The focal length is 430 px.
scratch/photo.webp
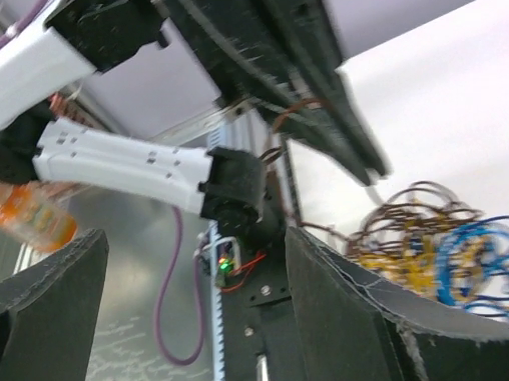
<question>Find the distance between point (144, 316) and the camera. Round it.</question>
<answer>61 cm</answer>
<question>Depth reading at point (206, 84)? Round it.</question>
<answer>77 cm</answer>
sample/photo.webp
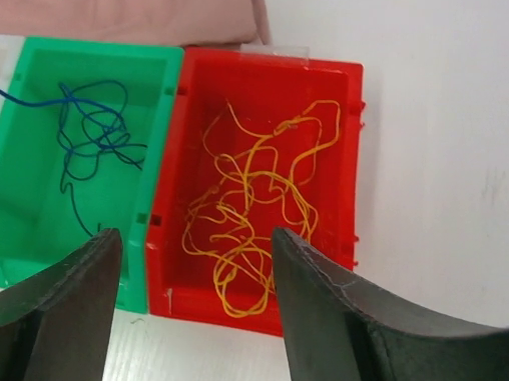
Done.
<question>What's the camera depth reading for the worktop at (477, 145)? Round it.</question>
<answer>36 cm</answer>
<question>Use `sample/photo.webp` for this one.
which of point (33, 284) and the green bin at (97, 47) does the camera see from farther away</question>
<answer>the green bin at (97, 47)</answer>
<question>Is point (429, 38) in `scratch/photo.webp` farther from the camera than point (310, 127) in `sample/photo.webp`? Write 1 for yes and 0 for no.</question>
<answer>1</answer>
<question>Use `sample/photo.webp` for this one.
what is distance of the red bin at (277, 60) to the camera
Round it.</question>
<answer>29 cm</answer>
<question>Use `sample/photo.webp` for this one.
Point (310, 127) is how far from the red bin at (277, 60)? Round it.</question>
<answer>7 cm</answer>
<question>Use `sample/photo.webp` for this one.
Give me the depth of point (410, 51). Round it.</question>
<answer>39 cm</answer>
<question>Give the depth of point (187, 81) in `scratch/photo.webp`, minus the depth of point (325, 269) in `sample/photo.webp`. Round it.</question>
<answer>66 cm</answer>
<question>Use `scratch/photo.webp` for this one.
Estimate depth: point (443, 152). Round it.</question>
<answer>55 cm</answer>
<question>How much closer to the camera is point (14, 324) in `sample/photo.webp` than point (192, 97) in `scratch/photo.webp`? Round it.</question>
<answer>73 cm</answer>
